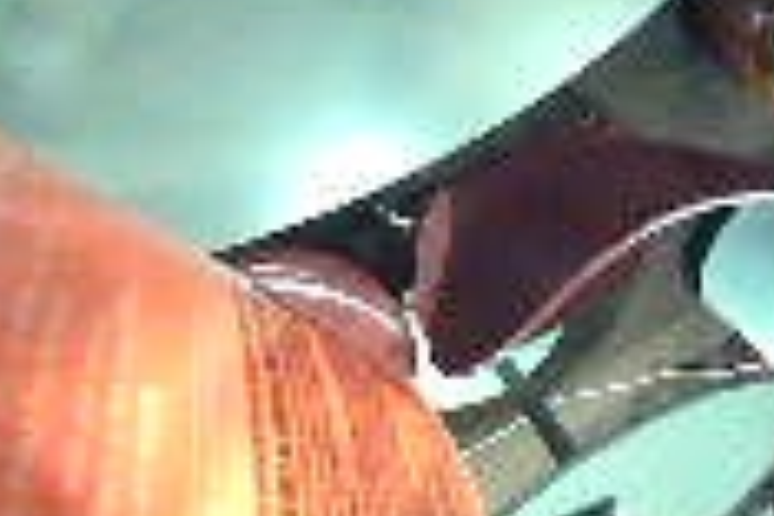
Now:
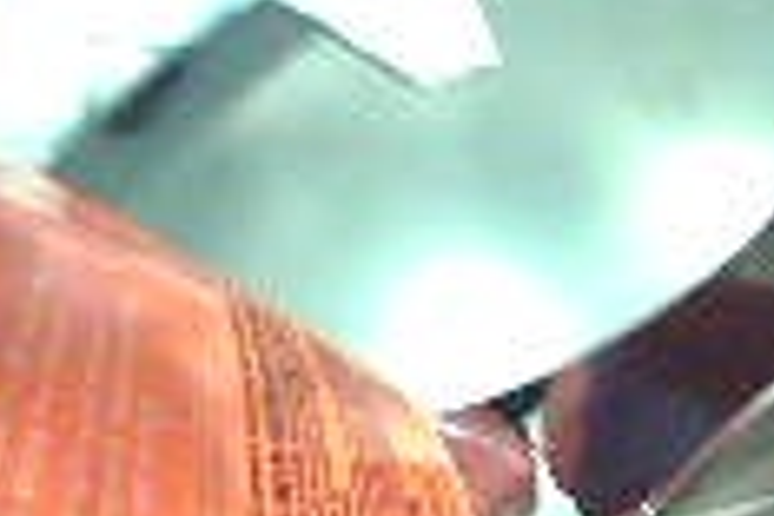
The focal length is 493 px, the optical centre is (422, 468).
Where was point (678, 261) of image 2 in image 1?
[527, 69]
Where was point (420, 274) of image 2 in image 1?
[213, 79]
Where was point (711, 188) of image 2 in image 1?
out of view
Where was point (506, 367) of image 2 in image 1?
[324, 183]
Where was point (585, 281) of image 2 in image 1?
[413, 84]
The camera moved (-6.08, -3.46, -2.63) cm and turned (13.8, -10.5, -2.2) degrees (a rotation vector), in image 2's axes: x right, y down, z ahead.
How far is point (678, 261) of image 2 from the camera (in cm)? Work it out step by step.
In image 1: (527, 69)
Lens distortion: too large to triangulate
Depth ~ 32.8 cm
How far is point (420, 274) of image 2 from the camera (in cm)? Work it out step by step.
In image 1: (213, 79)
Lens distortion: too large to triangulate
Depth ~ 30.0 cm
